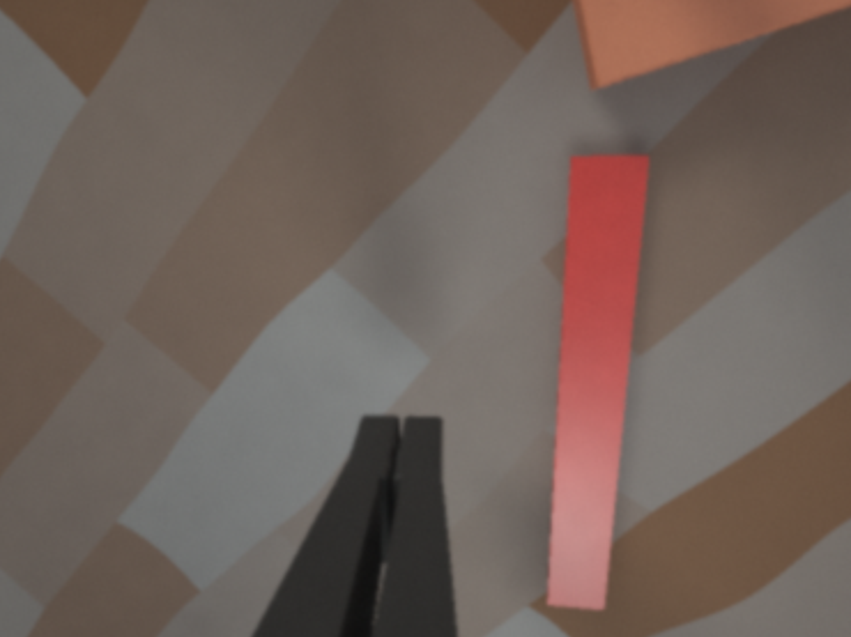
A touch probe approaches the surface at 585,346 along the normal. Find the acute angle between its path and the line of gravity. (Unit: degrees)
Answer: 0
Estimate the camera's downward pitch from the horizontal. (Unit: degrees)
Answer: 69
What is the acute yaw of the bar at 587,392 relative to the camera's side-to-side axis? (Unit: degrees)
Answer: 88
